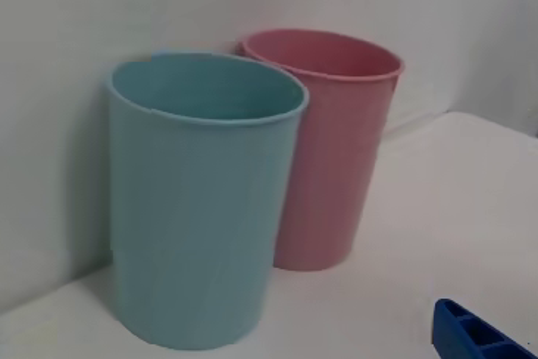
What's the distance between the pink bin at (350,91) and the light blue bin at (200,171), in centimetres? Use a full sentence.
The pink bin at (350,91) and the light blue bin at (200,171) are 19.0 centimetres apart.

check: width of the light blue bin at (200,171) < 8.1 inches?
Yes

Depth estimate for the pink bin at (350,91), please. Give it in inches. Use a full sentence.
Measured from the camera, the pink bin at (350,91) is 21.0 inches away.

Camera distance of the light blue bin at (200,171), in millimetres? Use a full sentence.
From the lens, the light blue bin at (200,171) is about 420 millimetres away.

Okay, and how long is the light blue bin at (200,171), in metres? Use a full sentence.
The true length of the light blue bin at (200,171), not its pixel size, is 0.267 metres.

